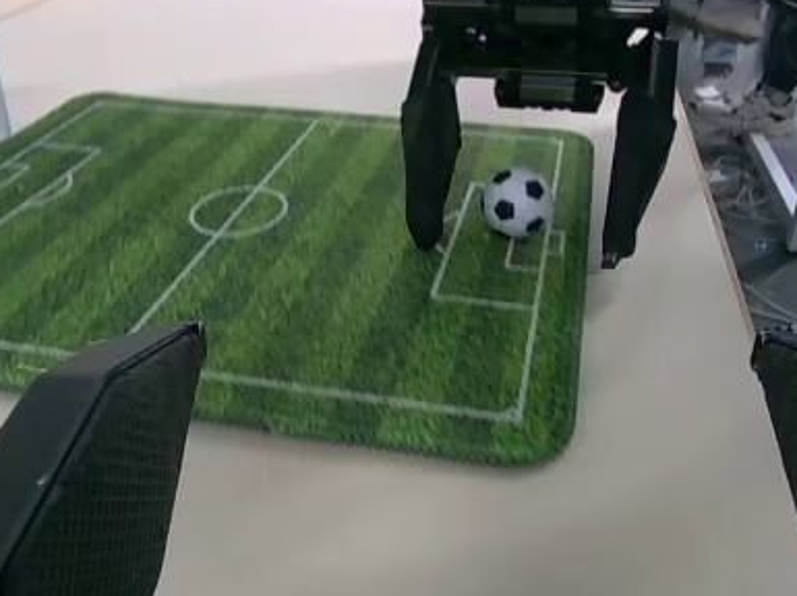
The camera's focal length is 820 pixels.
Prompt: How far away does the soccer ball sit from the point where this was shot (cm)?
Response: Roughly 25.5 centimeters from the viewpoint.

Prompt: I need the width of the soccer ball. In cm, please.
Response: 2.3 centimeters

